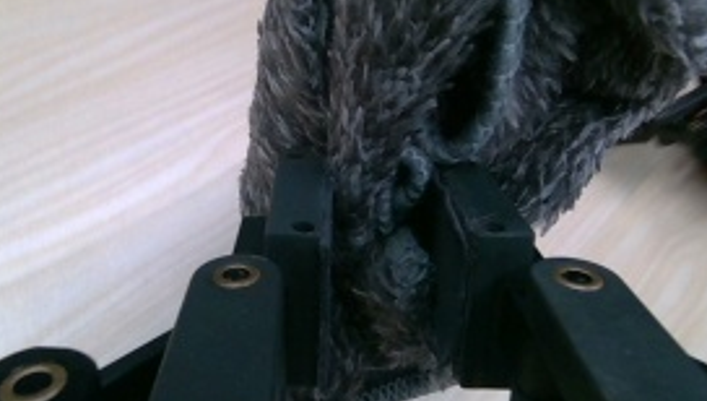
**Please tell me the depth of pixel 401,342 as seen from the camera. Report lengths in metres.**
around 0.102 m

**Distance of pixel 422,100 from the lens? Report lengths in metres.**
around 0.088 m

**Who is nearer to the camera, pixel 154,50 or pixel 643,105?**
pixel 643,105

**From the camera's point of view, is pixel 432,345 or pixel 175,102 farther away?**
pixel 175,102

**Please report the distance between the lens and pixel 453,170. Report lengths in metres.**
around 0.096 m

